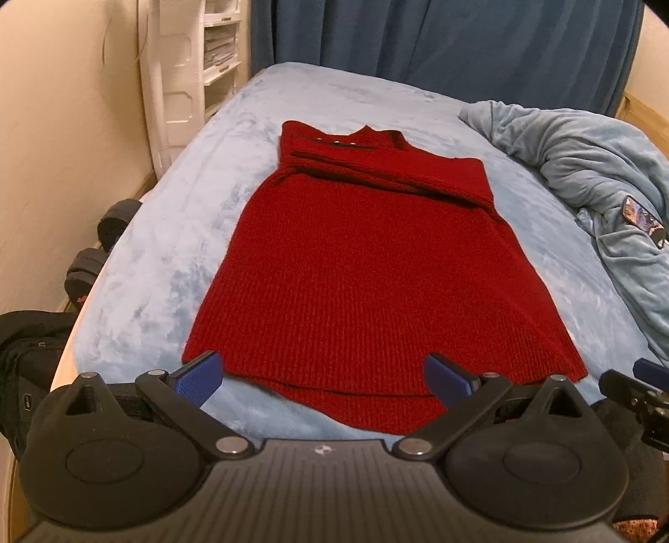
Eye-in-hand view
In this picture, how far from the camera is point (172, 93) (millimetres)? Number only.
867

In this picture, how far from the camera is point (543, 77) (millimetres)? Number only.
1025

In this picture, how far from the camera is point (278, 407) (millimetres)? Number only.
274

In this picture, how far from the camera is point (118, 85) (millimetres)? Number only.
700

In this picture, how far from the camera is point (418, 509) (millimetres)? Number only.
42

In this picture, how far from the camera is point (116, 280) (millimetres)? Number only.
318

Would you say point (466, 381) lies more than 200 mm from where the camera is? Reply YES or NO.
NO

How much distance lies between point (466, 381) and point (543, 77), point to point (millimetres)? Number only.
1761

